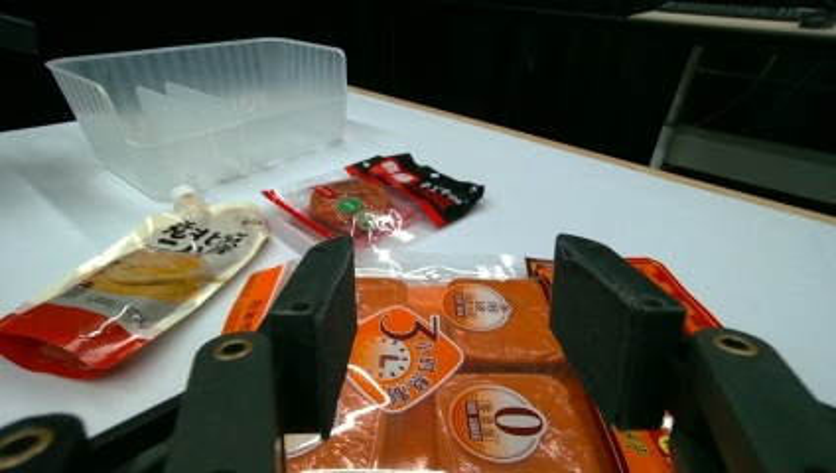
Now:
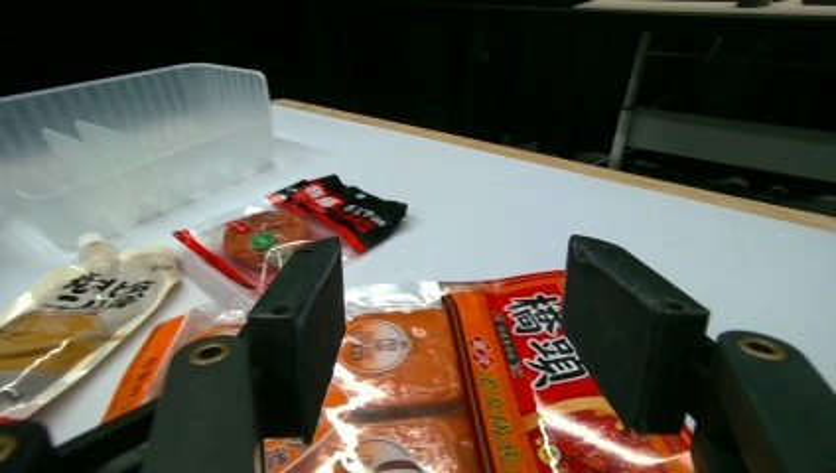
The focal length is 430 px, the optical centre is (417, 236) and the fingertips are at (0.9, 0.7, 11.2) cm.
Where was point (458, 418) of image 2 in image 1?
[567, 378]
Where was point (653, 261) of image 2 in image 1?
[732, 259]
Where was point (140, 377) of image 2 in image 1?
[248, 316]
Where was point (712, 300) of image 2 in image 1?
[794, 301]
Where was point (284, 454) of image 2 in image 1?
[405, 392]
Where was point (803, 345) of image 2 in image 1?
out of view
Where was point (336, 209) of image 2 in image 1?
[412, 185]
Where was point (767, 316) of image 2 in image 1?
out of view
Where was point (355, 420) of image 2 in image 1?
[468, 370]
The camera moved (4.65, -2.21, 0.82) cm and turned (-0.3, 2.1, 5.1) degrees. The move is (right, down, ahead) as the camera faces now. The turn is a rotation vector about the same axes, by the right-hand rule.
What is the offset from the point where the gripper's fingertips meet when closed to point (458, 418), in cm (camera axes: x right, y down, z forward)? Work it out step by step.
Same point in image 1: (567, 378)
Lens distortion: small
Corrected for the turn = (567, 378) rotated by (0.3, -2.1, -5.1) degrees = (561, 361)
Parallax in x = 561 - 458 = 103 px
Pixels from centre = 561 - 417 = 144 px
Depth = (focal length × move right - pixels from centre × move ahead) / parallax = (430 × 4.65 - 144 × 0.82) / 103 = (1999.5 - 118.08) / 103 = 1881.42 / 103 = 18.3 cm
Right of the camera = (x - centre x) × depth / focal length = (458 - 417) × 18.3 / 430 = 1.7 cm
Down from the camera = (y - centre y) × depth / focal length = (418 - 236) × 18.3 / 430 = 7.7 cm
From the fingertips = (right, down, depth) - fingertips = (1.7, 7.7, 18.3) - (0.9, 0.7, 11.2) = (0.8, 7.0, 7.1) cm
Between the fingers? no
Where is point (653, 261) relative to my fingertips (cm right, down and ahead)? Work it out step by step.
Same point in image 1: (732, 259)
Lens distortion: small
Corrected for the turn = (732, 259) rotated by (0.3, -2.1, -5.1) degrees = (709, 230)
Parallax in x = 709 - 653 = 56 px
Pixels from centre = 709 - 417 = 292 px
Depth = (focal length × move right - pixels from centre × move ahead) / parallax = (430 × 4.65 - 292 × 0.82) / 56 = (1999.5 - 239.44) / 56 = 1760.06 / 56 = 31.4 cm
Right of the camera ≈ 17.4 cm
Down from the camera ≈ 1.8 cm
From the fingertips = (right, down, depth) - fingertips = (17.4, 1.8, 31.4) - (0.9, 0.7, 11.2) = (16.5, 1.1, 20.2) cm
Between the fingers? no
